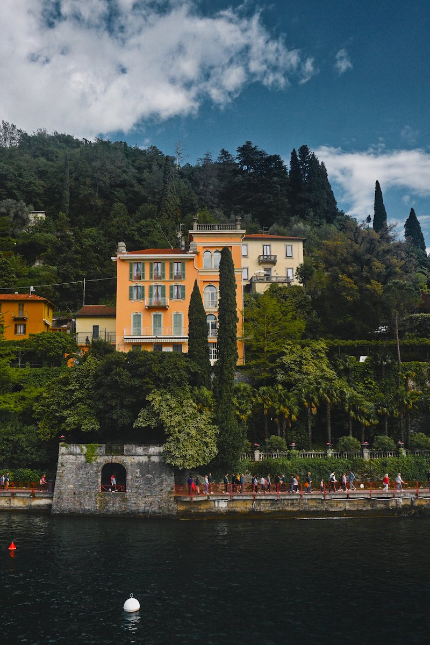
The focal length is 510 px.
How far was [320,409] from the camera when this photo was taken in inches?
1537

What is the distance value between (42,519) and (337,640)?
19.7 m

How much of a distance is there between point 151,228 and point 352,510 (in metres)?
54.6

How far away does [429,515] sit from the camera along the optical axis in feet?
100

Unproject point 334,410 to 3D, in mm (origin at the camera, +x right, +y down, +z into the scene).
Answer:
(9076, 6700, 39094)

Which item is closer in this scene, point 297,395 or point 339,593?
point 339,593

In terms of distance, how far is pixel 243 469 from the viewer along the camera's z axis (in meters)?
33.4

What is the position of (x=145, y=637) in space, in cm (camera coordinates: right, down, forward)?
(-216, 986, 1606)

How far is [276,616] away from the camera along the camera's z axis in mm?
17172

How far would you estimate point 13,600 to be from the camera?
18.3m

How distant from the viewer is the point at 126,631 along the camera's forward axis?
1634cm

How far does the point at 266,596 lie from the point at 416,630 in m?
5.10

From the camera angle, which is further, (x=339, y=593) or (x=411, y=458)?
(x=411, y=458)

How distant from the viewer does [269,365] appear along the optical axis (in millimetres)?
41312

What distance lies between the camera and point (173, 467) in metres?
31.5

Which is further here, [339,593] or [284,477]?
[284,477]

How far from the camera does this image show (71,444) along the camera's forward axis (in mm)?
32188

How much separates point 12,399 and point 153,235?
1633 inches

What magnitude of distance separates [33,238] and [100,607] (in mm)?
61634

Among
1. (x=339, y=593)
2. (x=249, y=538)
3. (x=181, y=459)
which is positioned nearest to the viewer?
(x=339, y=593)

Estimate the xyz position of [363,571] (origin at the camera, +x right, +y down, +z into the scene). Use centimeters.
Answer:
(611, 1023, 2109)

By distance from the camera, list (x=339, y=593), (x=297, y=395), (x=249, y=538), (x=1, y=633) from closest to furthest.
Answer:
(x=1, y=633) → (x=339, y=593) → (x=249, y=538) → (x=297, y=395)

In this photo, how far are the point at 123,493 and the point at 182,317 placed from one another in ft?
60.8
